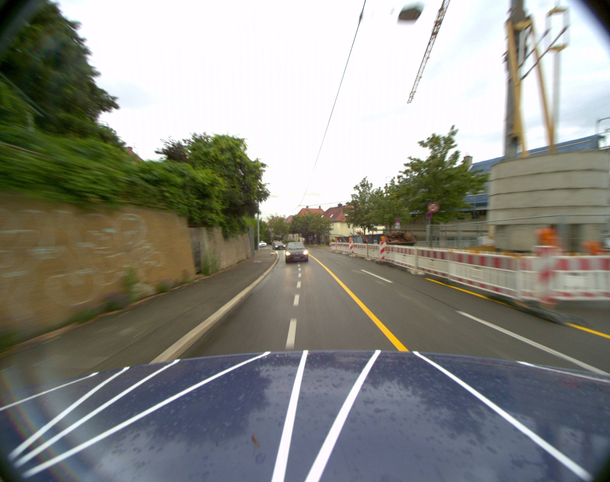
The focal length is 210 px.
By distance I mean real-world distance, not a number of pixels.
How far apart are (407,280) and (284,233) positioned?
58.0 meters

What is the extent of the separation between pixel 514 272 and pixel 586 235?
5.62 meters

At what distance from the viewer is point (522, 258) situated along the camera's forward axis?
7927 mm

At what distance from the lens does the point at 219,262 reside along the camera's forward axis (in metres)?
10.7

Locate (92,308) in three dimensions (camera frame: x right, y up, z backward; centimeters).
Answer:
(-419, -128, -419)

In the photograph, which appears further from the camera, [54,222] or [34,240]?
[54,222]

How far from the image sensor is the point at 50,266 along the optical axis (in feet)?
11.8

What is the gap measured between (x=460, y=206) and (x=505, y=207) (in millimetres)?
5392

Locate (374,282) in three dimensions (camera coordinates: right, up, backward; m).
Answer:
(2.51, -1.45, -7.92)

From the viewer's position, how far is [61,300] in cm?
370

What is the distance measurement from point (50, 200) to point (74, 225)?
20.5 inches

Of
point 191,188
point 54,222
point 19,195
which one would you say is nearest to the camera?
point 19,195

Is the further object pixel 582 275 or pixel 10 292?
pixel 582 275

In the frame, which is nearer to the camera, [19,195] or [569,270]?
[19,195]

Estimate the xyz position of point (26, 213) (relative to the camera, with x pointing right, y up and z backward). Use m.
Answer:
(-4.40, 0.47, -3.37)

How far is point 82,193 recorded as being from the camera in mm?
4122

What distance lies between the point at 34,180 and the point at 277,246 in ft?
111

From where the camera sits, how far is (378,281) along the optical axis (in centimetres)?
809

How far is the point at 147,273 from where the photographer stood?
18.8ft

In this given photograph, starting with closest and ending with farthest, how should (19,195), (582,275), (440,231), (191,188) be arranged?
(19,195) → (582,275) → (191,188) → (440,231)

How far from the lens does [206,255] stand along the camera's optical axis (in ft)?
29.3

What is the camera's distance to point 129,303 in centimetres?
495

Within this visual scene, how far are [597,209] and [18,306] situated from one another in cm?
1458
